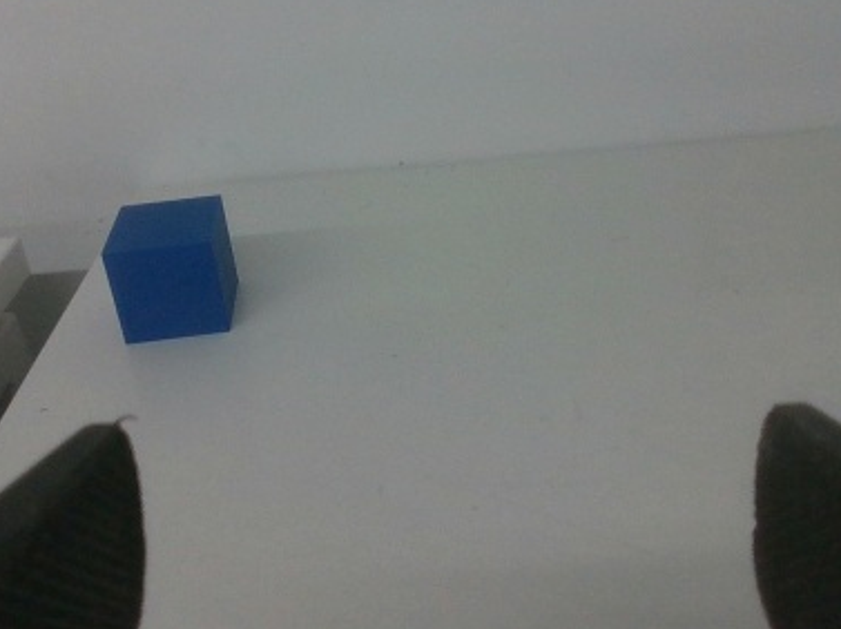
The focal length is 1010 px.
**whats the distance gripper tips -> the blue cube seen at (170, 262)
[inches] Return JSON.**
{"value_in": 14.4}

